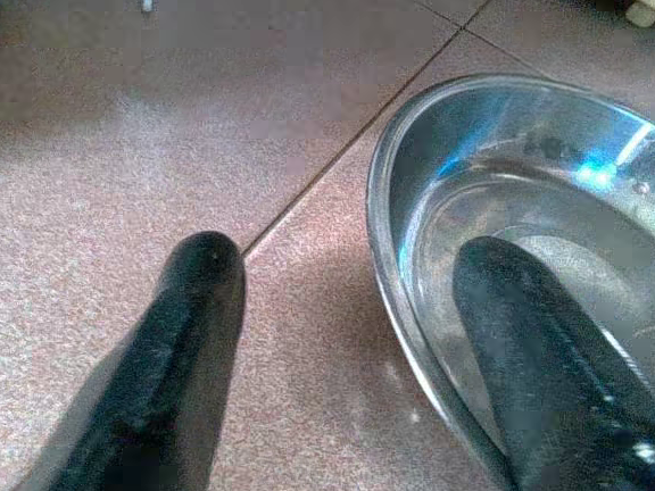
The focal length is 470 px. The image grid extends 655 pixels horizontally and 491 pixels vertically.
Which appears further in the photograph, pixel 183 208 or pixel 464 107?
pixel 464 107

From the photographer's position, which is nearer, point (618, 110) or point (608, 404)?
point (608, 404)

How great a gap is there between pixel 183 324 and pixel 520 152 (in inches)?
6.33

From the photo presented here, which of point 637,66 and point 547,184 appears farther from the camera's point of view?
point 637,66

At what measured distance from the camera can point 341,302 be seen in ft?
0.433

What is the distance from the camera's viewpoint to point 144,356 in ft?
0.202

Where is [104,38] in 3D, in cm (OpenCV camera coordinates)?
(-8.2, -7.6, 16.7)

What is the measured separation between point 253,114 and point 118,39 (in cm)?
5.8

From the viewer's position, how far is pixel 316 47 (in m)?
0.199

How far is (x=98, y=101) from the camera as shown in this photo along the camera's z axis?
0.150 meters

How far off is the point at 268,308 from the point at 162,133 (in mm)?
71

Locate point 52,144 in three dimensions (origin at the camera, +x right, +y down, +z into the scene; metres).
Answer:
(-0.083, -0.030, 0.137)

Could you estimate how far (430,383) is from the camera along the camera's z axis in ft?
0.232

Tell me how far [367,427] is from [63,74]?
149 mm

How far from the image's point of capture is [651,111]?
0.245 meters

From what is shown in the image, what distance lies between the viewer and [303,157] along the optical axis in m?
0.160

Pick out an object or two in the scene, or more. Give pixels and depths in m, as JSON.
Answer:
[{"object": "bowl", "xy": [552, 191], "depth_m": 0.188}]

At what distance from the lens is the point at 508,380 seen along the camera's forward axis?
0.247 ft
